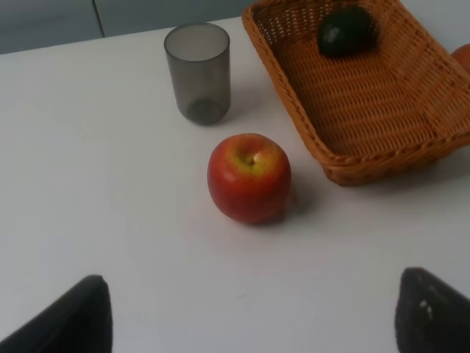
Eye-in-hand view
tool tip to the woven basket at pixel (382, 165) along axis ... 26.2 centimeters
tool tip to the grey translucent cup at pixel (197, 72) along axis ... 34.7 centimeters
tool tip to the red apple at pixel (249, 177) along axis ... 24.4 centimeters
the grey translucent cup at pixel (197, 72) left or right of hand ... Left
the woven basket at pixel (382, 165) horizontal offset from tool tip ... 12.3 centimeters to the right
